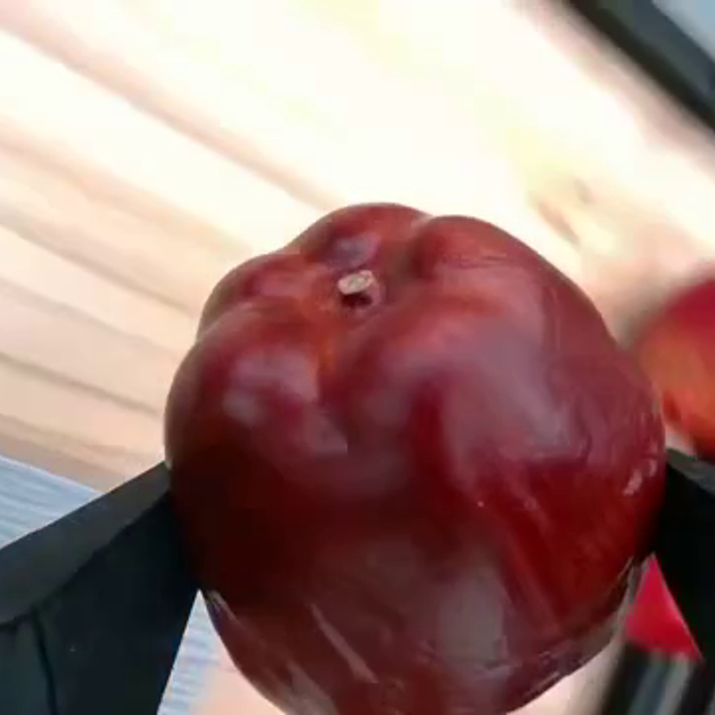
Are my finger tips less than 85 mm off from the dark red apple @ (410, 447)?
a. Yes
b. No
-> a
